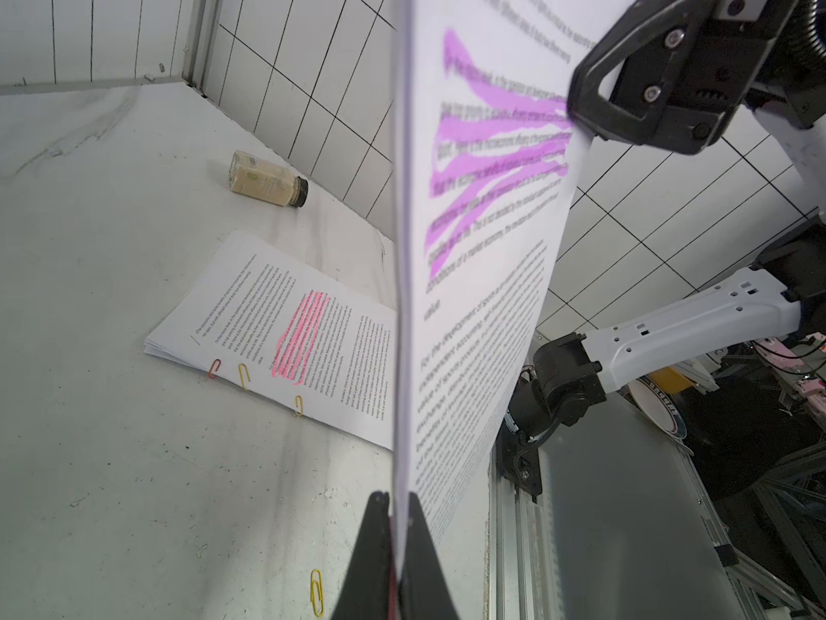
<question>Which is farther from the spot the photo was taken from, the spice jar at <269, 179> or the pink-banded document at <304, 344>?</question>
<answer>spice jar</answer>
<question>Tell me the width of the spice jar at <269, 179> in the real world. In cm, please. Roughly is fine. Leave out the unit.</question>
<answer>5</answer>
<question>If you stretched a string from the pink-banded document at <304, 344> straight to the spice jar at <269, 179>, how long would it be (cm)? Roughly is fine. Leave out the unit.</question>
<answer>25</answer>
